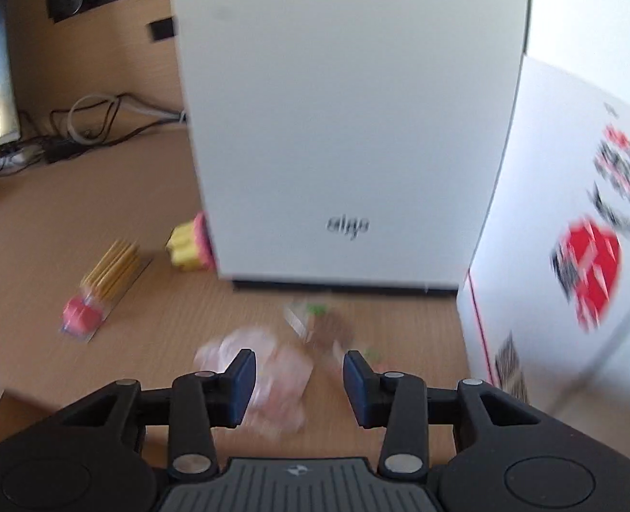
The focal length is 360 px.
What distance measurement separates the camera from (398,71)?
0.187 m

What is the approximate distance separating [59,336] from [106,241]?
14.7cm

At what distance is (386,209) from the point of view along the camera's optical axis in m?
0.256

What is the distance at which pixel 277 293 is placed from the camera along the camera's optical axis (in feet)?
1.058

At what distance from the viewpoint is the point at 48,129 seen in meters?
0.634

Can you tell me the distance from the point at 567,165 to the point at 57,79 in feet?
2.918

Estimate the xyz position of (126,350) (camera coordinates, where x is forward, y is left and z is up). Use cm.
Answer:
(27.2, 16.4, -8.1)

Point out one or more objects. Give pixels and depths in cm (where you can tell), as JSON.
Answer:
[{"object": "clear lollipop packet", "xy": [323, 329]}, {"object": "pink-white wrapper", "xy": [265, 367]}, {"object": "biscuit-stick pack", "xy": [109, 276], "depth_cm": 29.3}, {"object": "white computer case", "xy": [342, 117], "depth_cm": 21.1}, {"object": "yellow-pink cupcake toy", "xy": [191, 245], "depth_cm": 30.8}, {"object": "white printed box", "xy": [583, 262]}]

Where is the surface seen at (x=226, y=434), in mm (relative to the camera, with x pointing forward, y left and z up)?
(223, 62, -126)

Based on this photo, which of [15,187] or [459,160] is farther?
[15,187]

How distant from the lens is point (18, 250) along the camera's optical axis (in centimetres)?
37.4

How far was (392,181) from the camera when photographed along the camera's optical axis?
0.787 ft

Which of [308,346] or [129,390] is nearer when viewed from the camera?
[129,390]

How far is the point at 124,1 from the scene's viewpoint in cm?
47.4

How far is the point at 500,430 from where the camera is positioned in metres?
0.060

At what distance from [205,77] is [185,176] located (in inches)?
13.20

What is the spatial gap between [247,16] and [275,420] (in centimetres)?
26.1

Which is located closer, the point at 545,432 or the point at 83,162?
the point at 545,432
